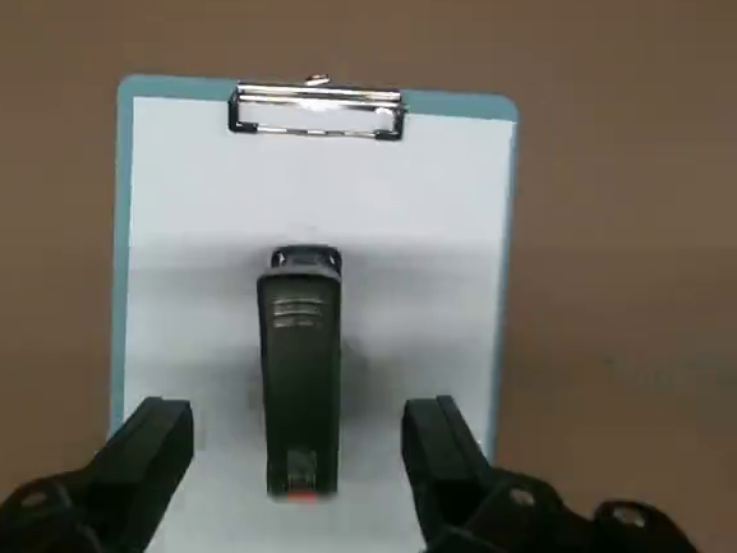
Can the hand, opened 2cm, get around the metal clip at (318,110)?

nope

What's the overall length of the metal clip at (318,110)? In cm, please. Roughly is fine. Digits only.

10

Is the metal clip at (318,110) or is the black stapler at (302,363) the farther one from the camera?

metal clip

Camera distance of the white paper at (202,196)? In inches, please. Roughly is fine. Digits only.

11

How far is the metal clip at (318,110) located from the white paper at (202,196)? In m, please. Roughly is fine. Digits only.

0.08

